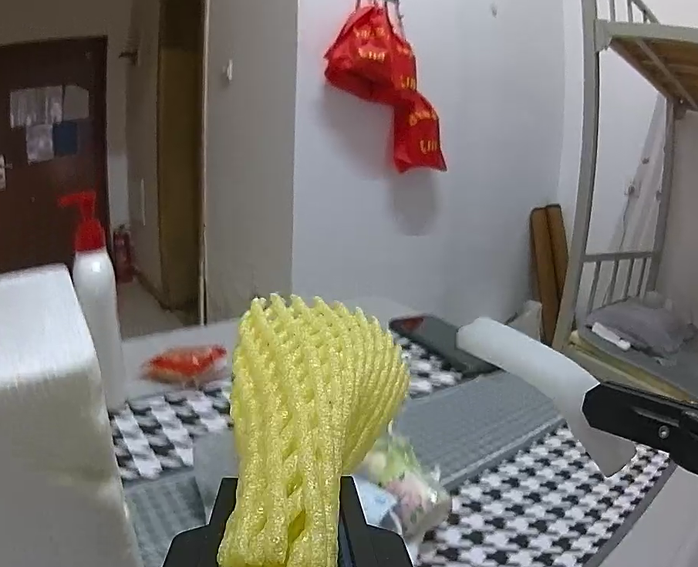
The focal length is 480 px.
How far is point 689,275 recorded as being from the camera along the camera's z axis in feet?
6.04

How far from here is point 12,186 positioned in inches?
115.57

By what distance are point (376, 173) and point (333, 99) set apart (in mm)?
310

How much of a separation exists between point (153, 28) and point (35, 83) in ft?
3.82

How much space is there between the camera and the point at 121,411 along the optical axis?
387 millimetres

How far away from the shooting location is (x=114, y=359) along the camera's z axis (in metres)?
0.38

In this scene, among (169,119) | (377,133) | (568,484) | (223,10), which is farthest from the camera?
(169,119)

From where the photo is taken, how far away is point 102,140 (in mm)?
3298

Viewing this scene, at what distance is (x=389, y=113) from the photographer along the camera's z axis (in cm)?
160.9

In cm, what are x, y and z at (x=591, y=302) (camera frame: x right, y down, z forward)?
(87.7, 3.2, 155.6)

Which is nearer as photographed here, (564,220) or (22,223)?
(564,220)

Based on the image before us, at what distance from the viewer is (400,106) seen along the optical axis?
1.56 m

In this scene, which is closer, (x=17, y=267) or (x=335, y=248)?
(x=335, y=248)

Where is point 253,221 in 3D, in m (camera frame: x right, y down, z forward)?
(-0.346, -0.235, 1.724)

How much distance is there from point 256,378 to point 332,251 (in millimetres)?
1501

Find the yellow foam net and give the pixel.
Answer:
(309,419)

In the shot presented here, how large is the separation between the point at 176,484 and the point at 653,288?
2319 millimetres

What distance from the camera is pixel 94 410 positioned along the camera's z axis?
14.1cm
